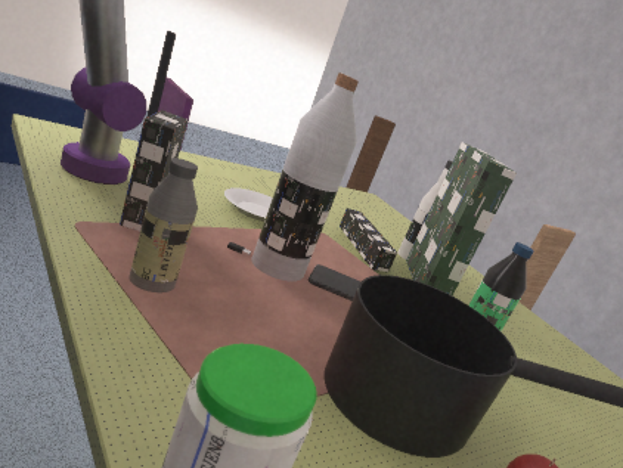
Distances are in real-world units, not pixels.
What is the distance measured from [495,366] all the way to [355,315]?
0.195m

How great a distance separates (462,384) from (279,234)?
14.91 inches

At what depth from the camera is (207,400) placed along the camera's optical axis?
305 millimetres

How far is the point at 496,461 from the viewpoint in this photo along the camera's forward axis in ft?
1.791

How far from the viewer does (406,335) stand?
676mm

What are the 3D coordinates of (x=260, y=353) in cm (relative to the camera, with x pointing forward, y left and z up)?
(35.4, 3.5, -8.4)

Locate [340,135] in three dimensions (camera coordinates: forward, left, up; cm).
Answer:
(71.3, -4.1, 13.7)

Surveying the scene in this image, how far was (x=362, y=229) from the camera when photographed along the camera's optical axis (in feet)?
3.388

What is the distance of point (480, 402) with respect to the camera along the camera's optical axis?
495 millimetres

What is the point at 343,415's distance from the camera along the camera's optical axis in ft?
1.755

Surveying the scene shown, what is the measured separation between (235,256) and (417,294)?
0.991 ft

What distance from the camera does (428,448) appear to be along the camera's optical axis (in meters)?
0.505

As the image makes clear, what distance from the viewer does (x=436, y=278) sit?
89.8 cm

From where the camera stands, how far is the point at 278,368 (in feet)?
1.132

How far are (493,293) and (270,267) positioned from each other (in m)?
0.345

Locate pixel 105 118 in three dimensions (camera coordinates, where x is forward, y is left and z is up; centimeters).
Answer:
(84.2, 31.6, 17.6)
